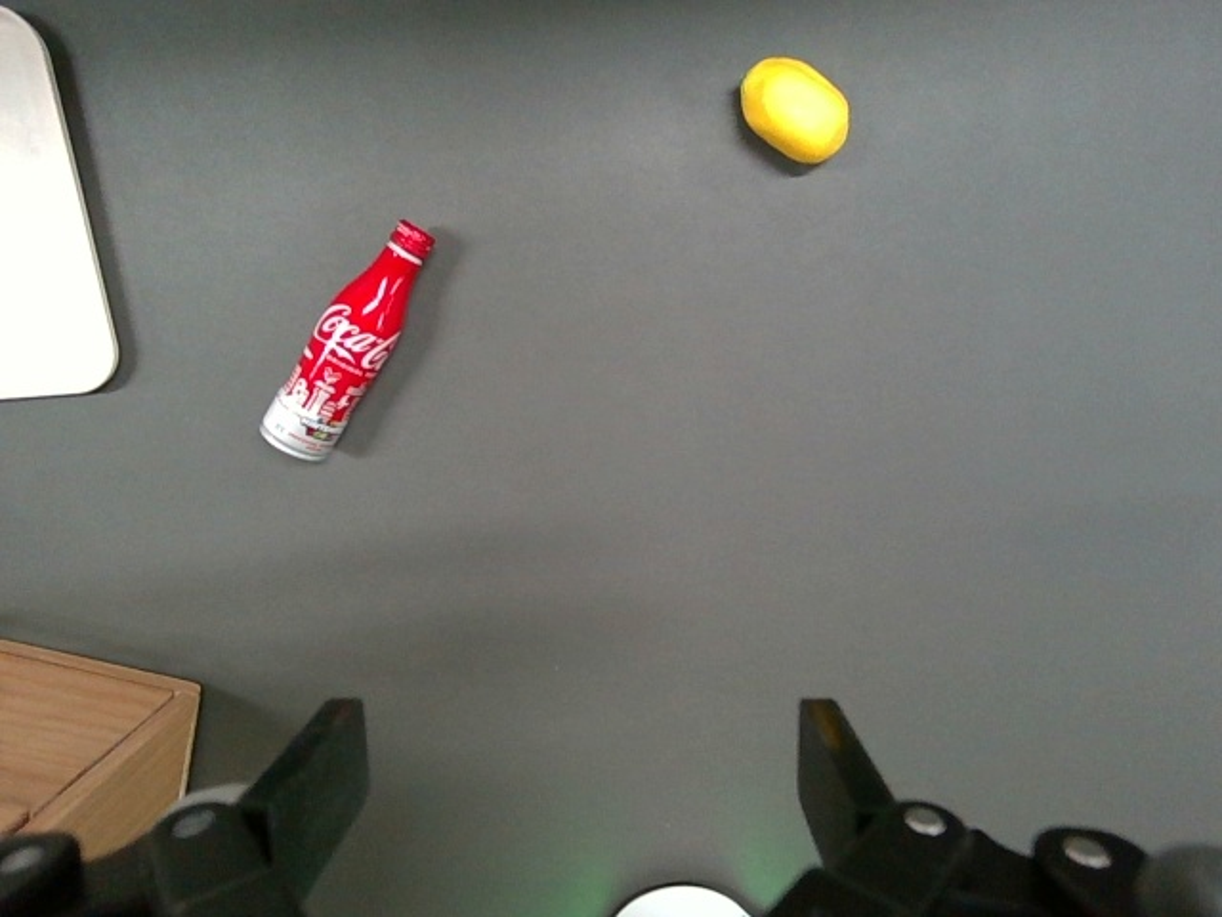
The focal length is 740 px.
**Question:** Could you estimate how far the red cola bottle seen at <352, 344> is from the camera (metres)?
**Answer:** 0.527 metres

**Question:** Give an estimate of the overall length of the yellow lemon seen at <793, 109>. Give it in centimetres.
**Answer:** 8.3 centimetres

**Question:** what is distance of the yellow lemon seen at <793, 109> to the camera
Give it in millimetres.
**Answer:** 494 millimetres

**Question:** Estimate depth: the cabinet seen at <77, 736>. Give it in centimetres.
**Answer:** 53.2 centimetres

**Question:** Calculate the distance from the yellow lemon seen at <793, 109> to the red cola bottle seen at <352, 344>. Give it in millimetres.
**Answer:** 347 millimetres

